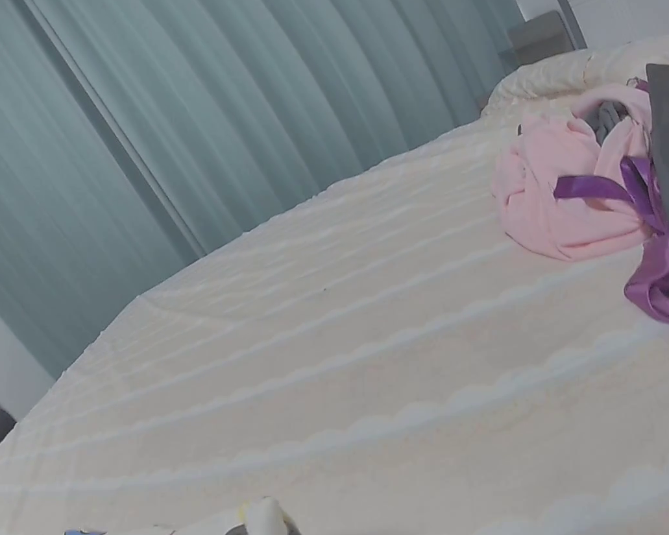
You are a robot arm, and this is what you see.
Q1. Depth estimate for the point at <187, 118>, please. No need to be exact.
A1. 131 cm

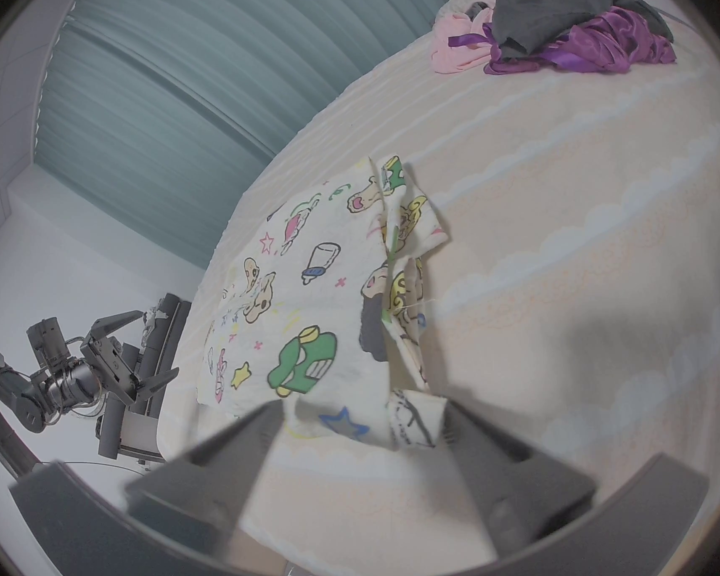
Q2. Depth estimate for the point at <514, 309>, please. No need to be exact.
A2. 9 cm

